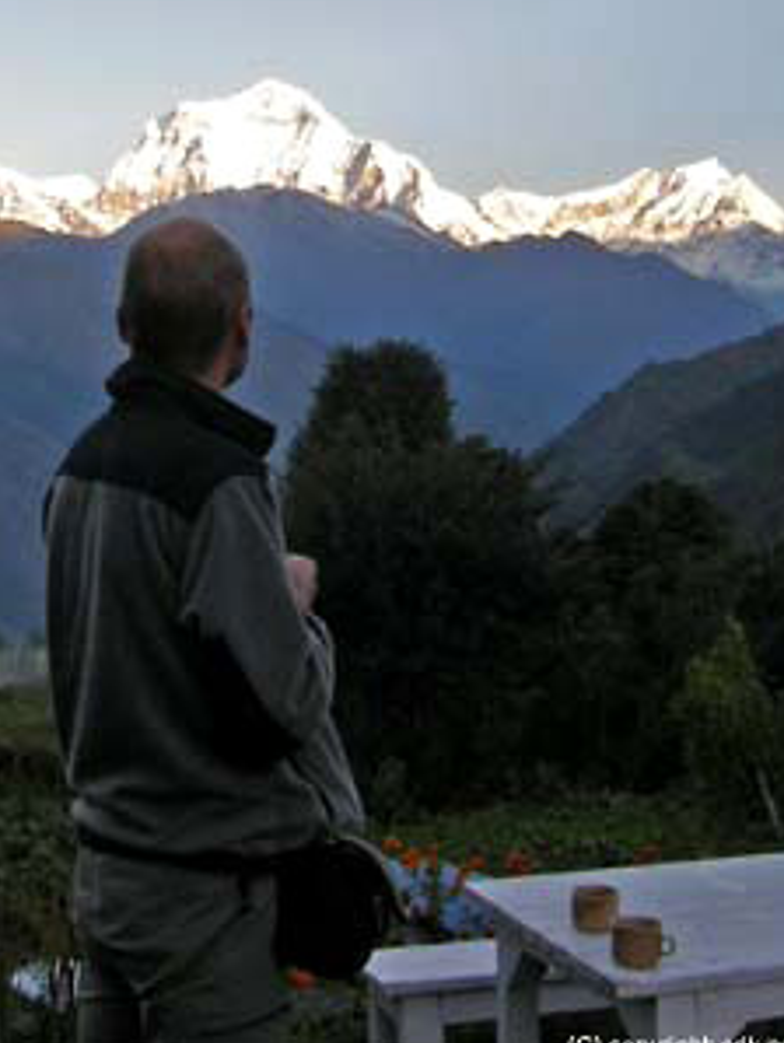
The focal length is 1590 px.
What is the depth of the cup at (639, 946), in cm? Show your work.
Edge pixels: (610, 943), (676, 944)
True span ≈ 10.3 cm
Span in the image = √((676 - 610)² + (944 - 943)²) = 66 px
Depth = focal length × true span / span in the image = 1590 × 10.3 / 66 = 248.1 cm
